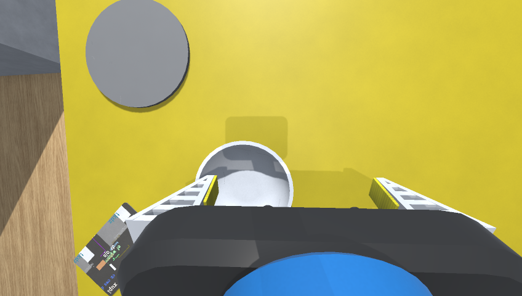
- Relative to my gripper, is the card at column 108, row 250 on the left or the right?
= left
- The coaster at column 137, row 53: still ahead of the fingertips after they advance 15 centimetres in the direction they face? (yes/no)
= no
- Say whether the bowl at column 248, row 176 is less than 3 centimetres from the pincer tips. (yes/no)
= no
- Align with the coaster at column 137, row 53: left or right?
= left
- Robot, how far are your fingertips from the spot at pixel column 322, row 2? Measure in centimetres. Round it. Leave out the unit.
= 16
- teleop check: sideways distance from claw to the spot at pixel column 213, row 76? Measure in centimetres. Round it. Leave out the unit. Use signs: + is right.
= -7
